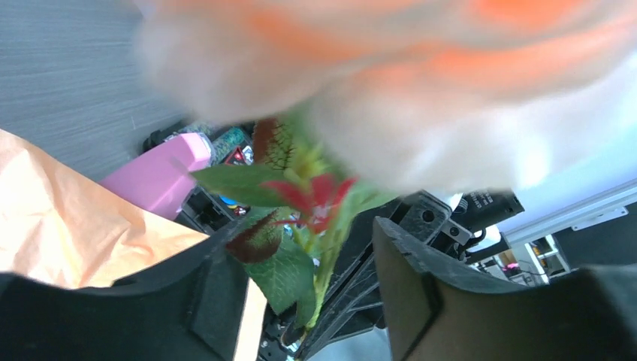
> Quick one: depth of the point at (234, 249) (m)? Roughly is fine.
0.11 meters
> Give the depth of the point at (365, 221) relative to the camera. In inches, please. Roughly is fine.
9 inches
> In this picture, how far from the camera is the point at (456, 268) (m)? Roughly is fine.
0.09 meters
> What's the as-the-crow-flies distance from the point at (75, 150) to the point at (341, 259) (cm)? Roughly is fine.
47 centimeters
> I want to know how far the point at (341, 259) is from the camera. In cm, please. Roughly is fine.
21 centimeters
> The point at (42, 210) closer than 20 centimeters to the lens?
No
